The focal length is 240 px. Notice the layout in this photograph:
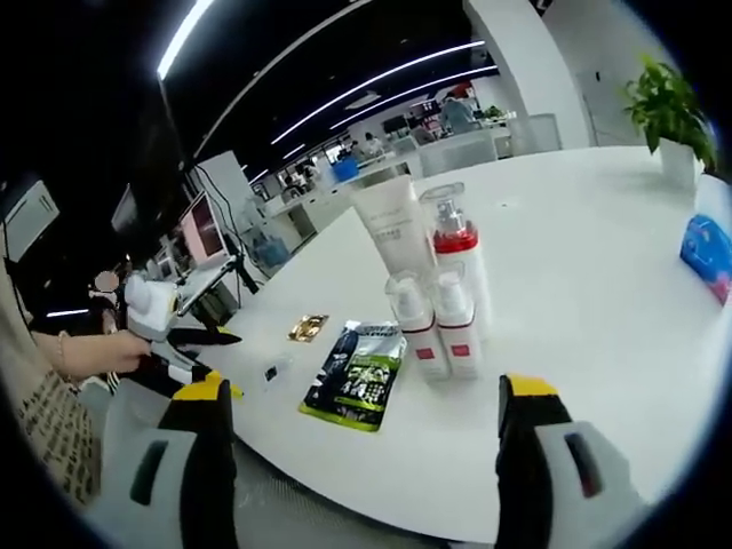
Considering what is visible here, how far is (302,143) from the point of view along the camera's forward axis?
5.031 meters

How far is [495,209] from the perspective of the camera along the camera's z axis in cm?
47.9

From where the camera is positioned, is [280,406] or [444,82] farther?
[444,82]

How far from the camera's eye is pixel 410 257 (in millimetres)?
215

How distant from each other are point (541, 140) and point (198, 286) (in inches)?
84.75

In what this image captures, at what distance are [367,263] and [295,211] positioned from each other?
339.3 centimetres

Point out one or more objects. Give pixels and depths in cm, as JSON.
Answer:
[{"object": "white tube", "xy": [392, 229], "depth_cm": 20.8}, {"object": "red-collared pump bottle", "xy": [454, 253], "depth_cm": 18.6}]

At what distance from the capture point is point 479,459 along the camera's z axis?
13.2 centimetres

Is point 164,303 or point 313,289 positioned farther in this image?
point 313,289

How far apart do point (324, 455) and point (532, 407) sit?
0.213m

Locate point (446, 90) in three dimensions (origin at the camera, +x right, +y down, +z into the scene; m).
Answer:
(1.801, -3.988, 3.893)

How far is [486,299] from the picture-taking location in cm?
20.6

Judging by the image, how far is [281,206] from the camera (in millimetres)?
3609

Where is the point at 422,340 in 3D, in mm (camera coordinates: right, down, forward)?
(48, 54, 188)

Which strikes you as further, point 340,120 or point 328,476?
point 340,120

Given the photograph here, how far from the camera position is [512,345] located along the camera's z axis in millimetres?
207

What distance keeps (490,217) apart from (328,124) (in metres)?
5.748

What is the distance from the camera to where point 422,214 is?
0.635 ft
